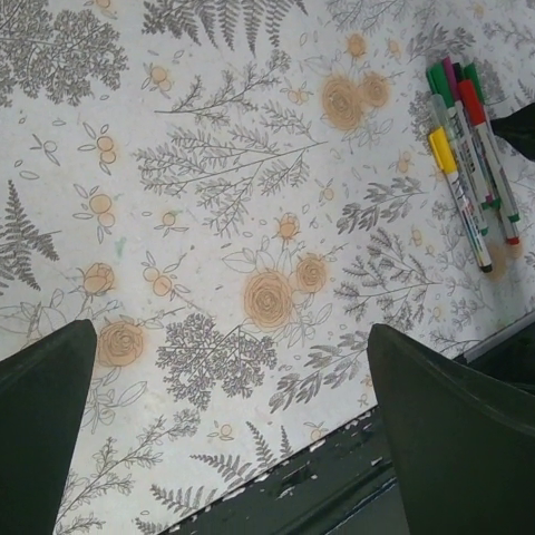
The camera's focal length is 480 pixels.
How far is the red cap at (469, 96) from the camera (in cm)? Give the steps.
Real size ≈ 4.3 cm
Edges: (463, 80), (480, 124)
Size in pixels = √((480 − 463)² + (124 − 80)²) = 47 px
Depth = focal length × real size / size in pixels = 480 × 4.3 / 47 = 43.9 cm
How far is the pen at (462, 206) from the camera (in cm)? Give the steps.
Real size ≈ 14.2 cm
Edges: (434, 130), (487, 272)
Size in pixels = √((487 − 434)² + (272 − 130)²) = 152 px
Depth = focal length × real size / size in pixels = 480 × 14.2 / 152 = 44.8 cm
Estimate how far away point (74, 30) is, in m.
0.28
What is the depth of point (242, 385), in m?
0.32
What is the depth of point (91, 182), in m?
0.28
